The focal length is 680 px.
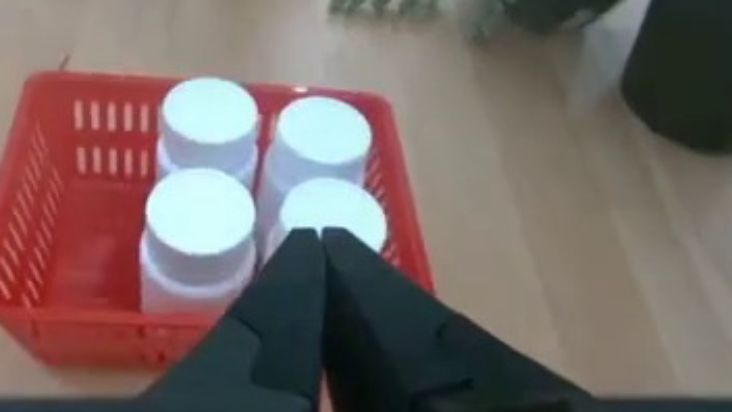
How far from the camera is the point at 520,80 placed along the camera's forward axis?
424mm

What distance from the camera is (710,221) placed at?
382 mm

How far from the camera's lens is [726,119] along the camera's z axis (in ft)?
1.283

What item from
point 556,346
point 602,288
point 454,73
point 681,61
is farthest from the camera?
point 454,73

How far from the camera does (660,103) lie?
0.406 meters

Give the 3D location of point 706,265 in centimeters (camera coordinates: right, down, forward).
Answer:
(16.3, 2.8, 36.2)

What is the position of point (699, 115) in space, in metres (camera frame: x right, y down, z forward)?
(0.178, -0.050, 0.396)

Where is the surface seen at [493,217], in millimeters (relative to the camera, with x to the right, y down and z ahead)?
(61, 5, 348)

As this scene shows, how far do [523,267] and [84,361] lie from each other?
0.657 ft

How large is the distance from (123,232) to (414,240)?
0.129 m

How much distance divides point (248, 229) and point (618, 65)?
32.0 centimetres

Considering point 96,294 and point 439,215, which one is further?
point 439,215

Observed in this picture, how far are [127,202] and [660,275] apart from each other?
25.4 centimetres

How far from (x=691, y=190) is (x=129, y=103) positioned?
29.9 centimetres

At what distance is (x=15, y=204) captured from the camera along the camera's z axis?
22.8 cm

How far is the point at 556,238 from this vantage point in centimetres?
34.9

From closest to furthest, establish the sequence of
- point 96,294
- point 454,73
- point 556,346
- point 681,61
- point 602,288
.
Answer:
point 96,294
point 556,346
point 602,288
point 681,61
point 454,73

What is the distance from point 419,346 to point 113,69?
1.073 ft

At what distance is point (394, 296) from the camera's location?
81mm

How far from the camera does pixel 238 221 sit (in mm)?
224

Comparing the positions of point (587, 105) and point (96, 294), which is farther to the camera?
point (587, 105)

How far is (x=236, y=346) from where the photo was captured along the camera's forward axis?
0.066m

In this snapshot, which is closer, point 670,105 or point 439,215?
point 439,215
